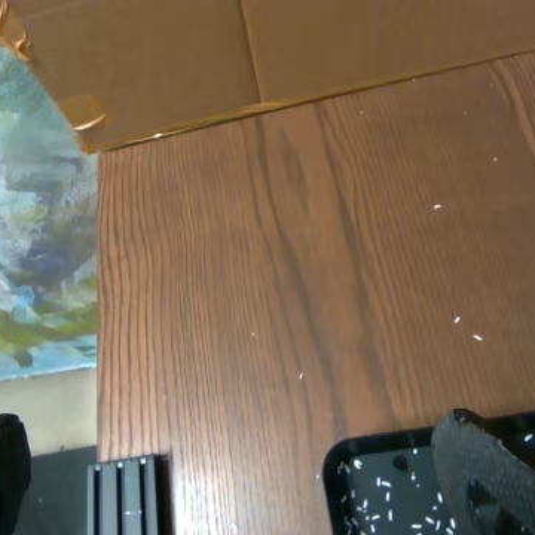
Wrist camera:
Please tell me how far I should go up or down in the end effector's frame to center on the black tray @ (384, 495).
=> Down 245 mm
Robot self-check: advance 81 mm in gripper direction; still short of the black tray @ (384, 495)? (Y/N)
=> Y
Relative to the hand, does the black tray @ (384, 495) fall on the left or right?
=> Right
